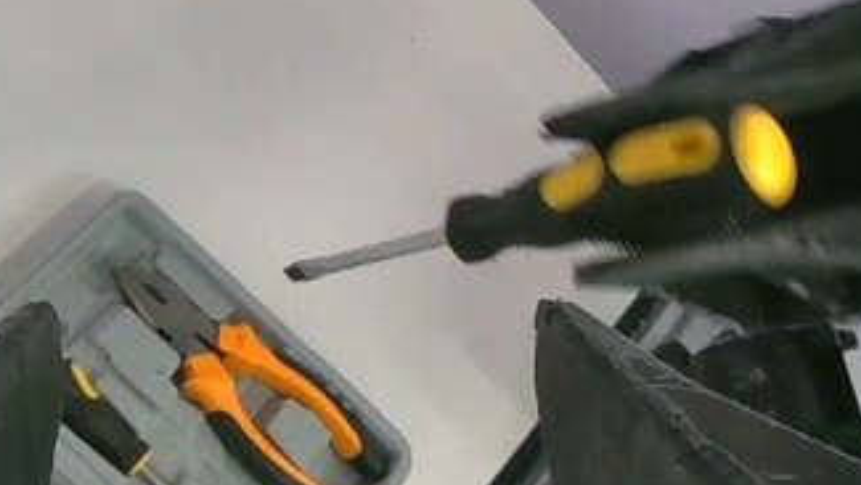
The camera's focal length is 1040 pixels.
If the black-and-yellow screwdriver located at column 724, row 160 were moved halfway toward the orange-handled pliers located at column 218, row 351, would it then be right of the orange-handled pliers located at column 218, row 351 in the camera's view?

Yes.

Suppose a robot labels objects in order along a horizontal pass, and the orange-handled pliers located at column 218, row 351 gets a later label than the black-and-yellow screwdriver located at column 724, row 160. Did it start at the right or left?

Right.

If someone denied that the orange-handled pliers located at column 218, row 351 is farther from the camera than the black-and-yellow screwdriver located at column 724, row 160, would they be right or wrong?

Wrong.

